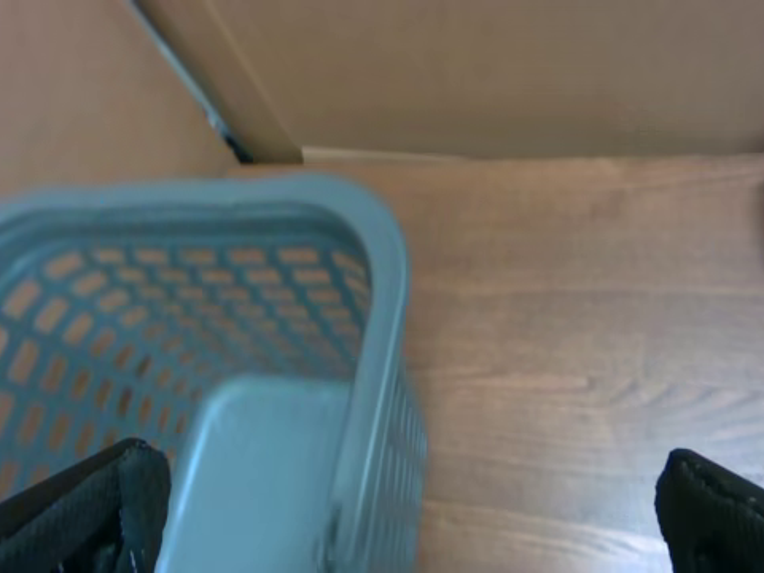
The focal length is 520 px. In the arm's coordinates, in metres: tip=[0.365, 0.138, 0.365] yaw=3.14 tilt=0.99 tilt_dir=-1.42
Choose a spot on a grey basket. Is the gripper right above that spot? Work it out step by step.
Grey basket: pixel (113, 295)
Going straight down, the gripper lands at: (508, 555)
Gap right in the image ≈ -0.260 m
Gap up in the image ≈ 0.163 m
Image right, in the arm's axes = (cos(yaw), sin(yaw)) = (cos(3.14), sin(3.14)) = (-1.000, 0.002)
Image up, in the arm's axes = (-sin(yaw), cos(yaw)) = (-0.002, -1.000)
Move = gap right × image right + gap up × image up = -0.260 × (-1.000, 0.002) + 0.163 × (-0.002, -1.000) = (0.260, -0.164) m
New position = tip + move = (0.365, 0.138) + (0.260, -0.164) = (0.625, -0.026) m
Distance to move = √(0.260² + (-0.164)²) = 0.307 m
Lined up (within 0.02 m)? 0.307 ≥ 0.02, so no
